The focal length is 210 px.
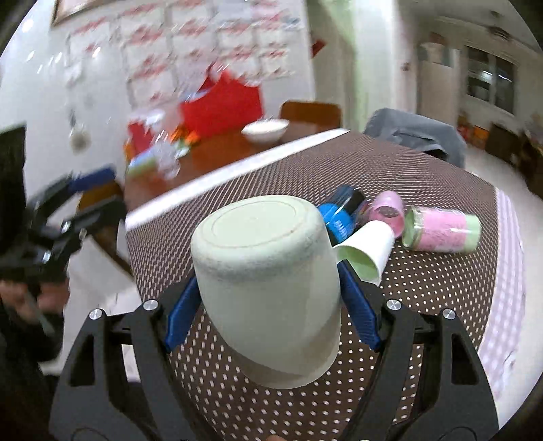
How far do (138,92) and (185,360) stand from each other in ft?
3.590

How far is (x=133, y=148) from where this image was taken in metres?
0.792

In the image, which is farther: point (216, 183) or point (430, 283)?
point (216, 183)

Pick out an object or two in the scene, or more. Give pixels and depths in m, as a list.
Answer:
- pale green cup (267, 271): 0.072 m
- brown dotted tablecloth (441, 288): 0.210 m

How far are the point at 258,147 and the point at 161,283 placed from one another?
0.595 metres

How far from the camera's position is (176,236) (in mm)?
367

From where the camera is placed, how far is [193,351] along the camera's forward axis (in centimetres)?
19.0

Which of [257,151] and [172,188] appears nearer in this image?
[172,188]

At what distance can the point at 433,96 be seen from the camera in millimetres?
2252

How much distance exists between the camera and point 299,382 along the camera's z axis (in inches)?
3.70

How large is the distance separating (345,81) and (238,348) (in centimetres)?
256.8

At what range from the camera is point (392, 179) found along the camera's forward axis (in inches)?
17.76

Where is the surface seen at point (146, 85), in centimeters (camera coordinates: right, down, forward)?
(-61.5, -62.7, 75.2)

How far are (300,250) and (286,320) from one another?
0.030 metres

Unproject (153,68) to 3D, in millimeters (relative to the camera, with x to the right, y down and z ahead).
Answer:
(-586, -717, 724)

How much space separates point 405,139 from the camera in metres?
0.767

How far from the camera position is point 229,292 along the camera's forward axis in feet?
0.248

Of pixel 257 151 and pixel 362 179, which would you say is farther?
pixel 257 151
